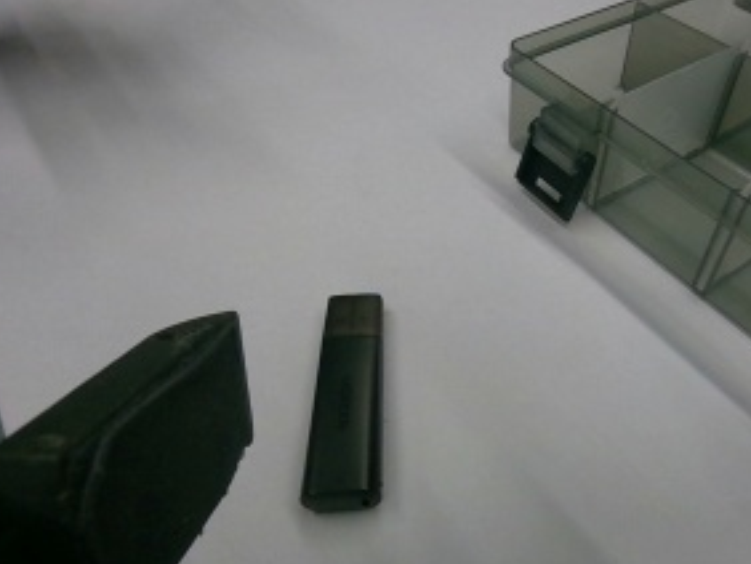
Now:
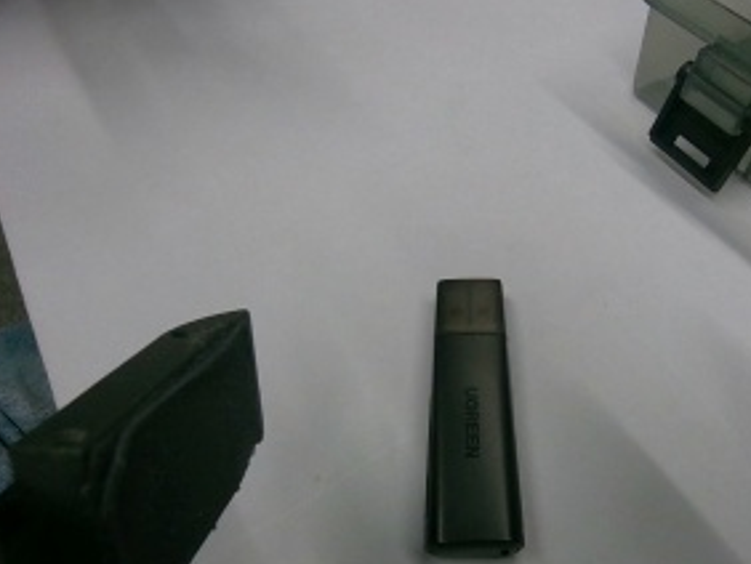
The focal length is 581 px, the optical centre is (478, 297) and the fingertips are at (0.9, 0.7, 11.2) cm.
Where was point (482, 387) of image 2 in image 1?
[356, 377]
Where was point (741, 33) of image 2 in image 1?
[569, 95]
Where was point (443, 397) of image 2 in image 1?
[324, 387]
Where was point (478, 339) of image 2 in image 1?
[356, 340]
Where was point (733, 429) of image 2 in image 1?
[567, 408]
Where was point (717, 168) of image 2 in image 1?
[565, 202]
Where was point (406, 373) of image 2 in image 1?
[300, 372]
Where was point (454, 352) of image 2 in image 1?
[336, 351]
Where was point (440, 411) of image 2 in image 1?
[321, 397]
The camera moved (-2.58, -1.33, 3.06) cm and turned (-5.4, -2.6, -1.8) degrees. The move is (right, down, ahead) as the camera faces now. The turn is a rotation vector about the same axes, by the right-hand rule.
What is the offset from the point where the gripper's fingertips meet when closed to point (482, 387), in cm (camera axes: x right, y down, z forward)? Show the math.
In image 1: (356, 377)
Lens distortion: small
With the camera's turn undone = (356, 377) rotated by (5.4, 2.6, 1.8) degrees = (383, 318)
Shift in x = 383 − 482 = -99 px
Pixels from centre = 383 − 478 = -95 px
Depth = (focal length × move right − pixels from centre × move ahead) ÷ shift = (581 × (-2.58) − (-95) × 3.06) ÷ (-99) = (-1498.98 − (-290.7)) ÷ (-99) = -1208.28 ÷ (-99) = 12.2 cm
Right of the camera = (x − centre x) × depth ÷ focal length = (482 − 478) × 12.2 ÷ 581 = 0.1 cm
Down from the camera = (y − centre y) × depth ÷ focal length = (387 − 297) × 12.2 ÷ 581 = 1.9 cm
From the fingertips = (right, down, depth) − fingertips = (0.1, 1.9, 12.2) − (0.9, 0.7, 11.2) = (-0.8, 1.2, 1.0) cm
Between the fingers? maybe
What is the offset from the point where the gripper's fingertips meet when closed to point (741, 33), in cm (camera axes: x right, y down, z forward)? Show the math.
In image 1: (569, 95)
Lens distortion: small
With the camera's turn undone = (569, 95) rotated by (5.4, 2.6, 1.8) degrees = (608, 33)
Shift in x = 608 − 741 = -133 px
Pixels from centre = 608 − 478 = 130 px
Depth = (focal length × move right − pixels from centre × move ahead) ÷ shift = (581 × (-2.58) − 130 × 3.06) ÷ (-133) = (-1498.98 − 397.8) ÷ (-133) = -1896.78 ÷ (-133) = 14.3 cm
Right of the camera = (x − centre x) × depth ÷ focal length = (741 − 478) × 14.3 ÷ 581 = 6.5 cm
Down from the camera = (y − centre y) × depth ÷ focal length = (33 − 297) × 14.3 ÷ 581 = -6.5 cm
From the fingertips = (right, down, depth) − fingertips = (6.5, -6.5, 14.3) − (0.9, 0.7, 11.2) = (5.6, -7.2, 3.1) cm
Between the fingers? no
